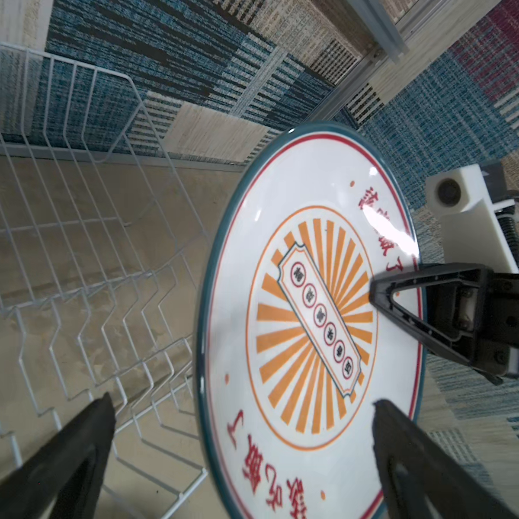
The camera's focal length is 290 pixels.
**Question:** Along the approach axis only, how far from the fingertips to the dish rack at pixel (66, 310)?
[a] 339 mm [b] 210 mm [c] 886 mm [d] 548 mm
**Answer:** [b]

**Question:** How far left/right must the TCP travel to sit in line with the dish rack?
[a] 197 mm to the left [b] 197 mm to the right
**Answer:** [a]

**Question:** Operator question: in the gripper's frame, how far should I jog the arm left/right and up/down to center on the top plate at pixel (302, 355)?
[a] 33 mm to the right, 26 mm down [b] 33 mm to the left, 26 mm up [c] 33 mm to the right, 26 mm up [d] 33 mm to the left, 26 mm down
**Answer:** [a]

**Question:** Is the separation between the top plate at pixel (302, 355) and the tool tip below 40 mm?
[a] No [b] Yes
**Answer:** [a]

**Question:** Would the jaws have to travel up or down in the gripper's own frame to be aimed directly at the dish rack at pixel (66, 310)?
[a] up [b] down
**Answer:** [b]

